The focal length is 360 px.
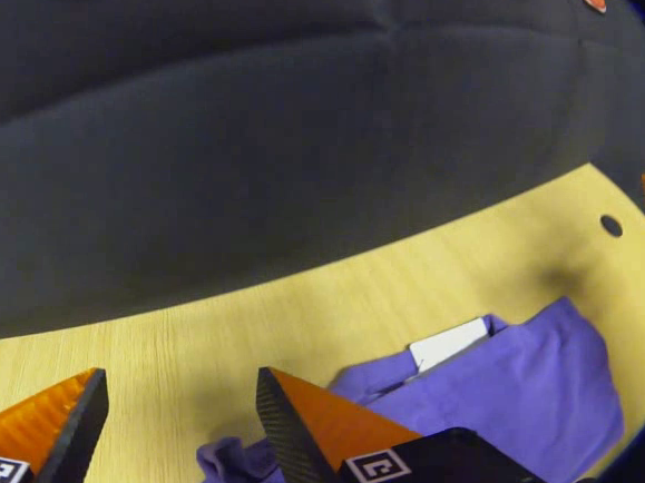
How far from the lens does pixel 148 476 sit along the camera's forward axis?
22.7 cm

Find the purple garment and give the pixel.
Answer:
(500,393)

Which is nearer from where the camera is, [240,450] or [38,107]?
[38,107]

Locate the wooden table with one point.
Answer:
[357, 293]

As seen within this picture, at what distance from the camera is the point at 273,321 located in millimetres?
361

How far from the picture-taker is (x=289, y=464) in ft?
0.324

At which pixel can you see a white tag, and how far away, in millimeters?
[448,343], 332 millimeters

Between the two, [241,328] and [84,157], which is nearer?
[84,157]

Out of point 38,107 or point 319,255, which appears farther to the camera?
point 319,255

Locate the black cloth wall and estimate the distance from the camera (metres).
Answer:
(133, 159), 0.209 metres

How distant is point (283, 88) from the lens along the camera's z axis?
206mm

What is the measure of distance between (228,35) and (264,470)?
0.355 metres

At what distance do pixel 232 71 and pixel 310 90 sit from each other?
0.174 ft

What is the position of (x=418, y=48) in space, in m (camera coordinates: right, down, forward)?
(0.080, -0.140, 0.205)

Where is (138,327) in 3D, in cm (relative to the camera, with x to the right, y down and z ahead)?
(-20.0, 11.5, 35.2)

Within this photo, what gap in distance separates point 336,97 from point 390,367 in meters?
0.262

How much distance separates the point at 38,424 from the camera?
7.0 centimetres

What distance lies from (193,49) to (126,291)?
0.271 m

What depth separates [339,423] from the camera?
10.6 cm

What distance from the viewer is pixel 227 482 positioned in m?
0.230

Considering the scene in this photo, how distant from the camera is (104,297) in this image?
31.0 cm
